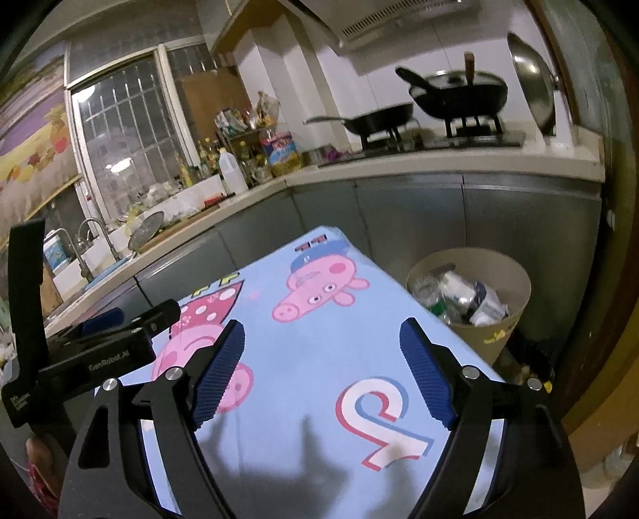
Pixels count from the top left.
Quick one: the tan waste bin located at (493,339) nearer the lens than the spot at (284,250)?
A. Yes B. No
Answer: A. Yes
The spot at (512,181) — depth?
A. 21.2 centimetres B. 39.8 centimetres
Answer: B. 39.8 centimetres
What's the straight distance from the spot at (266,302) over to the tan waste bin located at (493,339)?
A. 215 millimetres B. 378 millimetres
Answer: B. 378 millimetres
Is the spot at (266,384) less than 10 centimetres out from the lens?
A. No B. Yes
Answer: A. No
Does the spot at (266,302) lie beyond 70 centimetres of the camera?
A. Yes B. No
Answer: B. No
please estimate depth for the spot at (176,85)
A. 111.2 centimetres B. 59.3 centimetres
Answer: A. 111.2 centimetres
